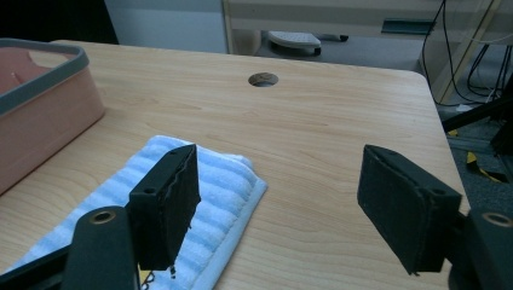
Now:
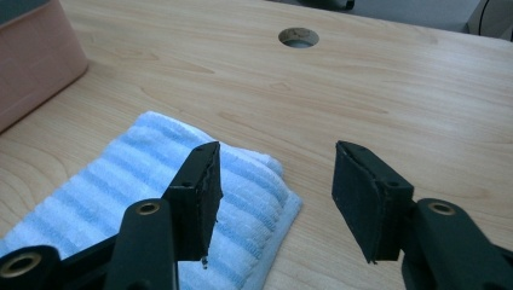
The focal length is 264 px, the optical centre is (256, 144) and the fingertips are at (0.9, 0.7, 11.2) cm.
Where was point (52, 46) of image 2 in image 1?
[83, 97]
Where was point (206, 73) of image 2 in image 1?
[195, 109]
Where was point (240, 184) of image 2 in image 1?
[223, 173]
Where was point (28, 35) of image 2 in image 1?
[69, 91]
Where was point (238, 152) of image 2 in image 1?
[220, 155]
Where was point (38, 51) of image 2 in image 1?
[74, 101]
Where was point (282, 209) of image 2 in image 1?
[252, 188]
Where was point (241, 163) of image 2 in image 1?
[223, 161]
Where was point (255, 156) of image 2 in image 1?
[232, 156]
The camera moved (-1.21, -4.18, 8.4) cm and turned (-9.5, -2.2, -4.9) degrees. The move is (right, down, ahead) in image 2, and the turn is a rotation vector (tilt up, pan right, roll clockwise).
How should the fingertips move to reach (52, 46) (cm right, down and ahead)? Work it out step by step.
Same point in image 1: (83, 97)
Lens distortion: small
With the camera's turn undone = (83, 97) rotated by (9.5, 2.2, 4.9) degrees = (96, 37)
Shift in x = 96 - 52 = 44 px
Pixels from centre = 96 - 256 = -160 px
Depth = (focal length * move right - pixels from centre * move ahead) / shift = (264 * (-1.21) - (-160) * 8.4) / 44 = (-319.44 - (-1344)) / 44 = 1024.56 / 44 = 23.3 cm
Right of the camera ≈ -18.2 cm
Down from the camera ≈ -8.7 cm
Offset = (right, down, depth) - fingertips = (-18.2, -8.7, 23.3) - (0.9, 0.7, 11.2) = (-19.1, -9.4, 12.1) cm
Between the fingers? no
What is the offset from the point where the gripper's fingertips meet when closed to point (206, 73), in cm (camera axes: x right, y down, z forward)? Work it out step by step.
Same point in image 1: (195, 109)
Lens distortion: small
With the camera's turn undone = (195, 109) rotated by (9.5, 2.2, 4.9) degrees = (209, 59)
Shift in y = 59 - 73 = -14 px
Pixels from centre = 59 - 144 = -85 px
Depth = (focal length * move down - pixels from centre * move ahead) / shift = (264 * (-4.18) - (-85) * 8.4) / (-14) = (-1103.52 - (-714)) / (-14) = -389.52 / (-14) = 27.8 cm
Right of the camera = (x - centre x) * depth / focal length = (206 - 256) * 27.8 / 264 = -5.3 cm
Down from the camera = (y - centre y) * depth / focal length = (73 - 144) * 27.8 / 264 = -7.5 cm
Offset = (right, down, depth) - fingertips = (-5.3, -7.5, 27.8) - (0.9, 0.7, 11.2) = (-6.2, -8.2, 16.6) cm
Between the fingers? no
